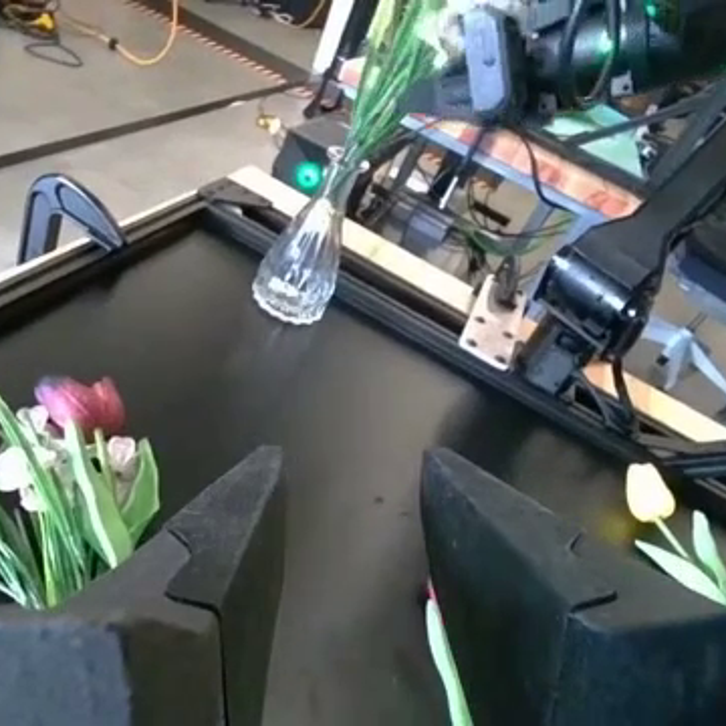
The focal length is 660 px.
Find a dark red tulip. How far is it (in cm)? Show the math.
Position in the image: (79, 404)
Endpoints: (45, 407), (124, 407)
Size in pixels = 124 - 45 = 79 px
Actual size ~ 4.5 cm
Distance = focal length * actual size / size in pixels = 660 * 4.5 / 79 = 37.6 cm
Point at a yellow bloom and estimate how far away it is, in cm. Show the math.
Position in the image: (652, 505)
Endpoints: (641, 465), (656, 521)
Size in pixels = sqrt((656 - 641)**2 + (521 - 465)**2) = 58 px
Actual size ~ 4.6 cm
Distance = focal length * actual size / size in pixels = 660 * 4.6 / 58 = 52.3 cm
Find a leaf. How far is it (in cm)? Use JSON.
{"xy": [702, 535], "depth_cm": 51.7}
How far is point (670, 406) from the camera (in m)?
0.70
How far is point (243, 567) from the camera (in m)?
0.07
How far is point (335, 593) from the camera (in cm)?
37.3
